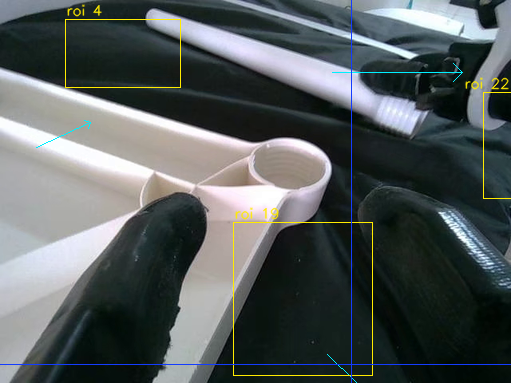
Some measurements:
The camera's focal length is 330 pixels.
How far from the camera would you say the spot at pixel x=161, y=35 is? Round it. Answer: 47 centimetres
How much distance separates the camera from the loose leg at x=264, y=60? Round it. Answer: 38 centimetres
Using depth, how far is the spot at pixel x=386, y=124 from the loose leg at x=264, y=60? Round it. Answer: 16 centimetres
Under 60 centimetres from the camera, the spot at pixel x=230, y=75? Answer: yes
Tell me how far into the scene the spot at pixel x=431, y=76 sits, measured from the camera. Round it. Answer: 25 centimetres
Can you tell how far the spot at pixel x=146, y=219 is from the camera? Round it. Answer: 8 centimetres
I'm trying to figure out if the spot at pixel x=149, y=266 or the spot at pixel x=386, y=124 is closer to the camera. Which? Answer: the spot at pixel x=149, y=266
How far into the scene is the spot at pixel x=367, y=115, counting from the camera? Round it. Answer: 32 centimetres
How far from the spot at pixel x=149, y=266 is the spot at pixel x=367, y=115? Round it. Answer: 30 centimetres
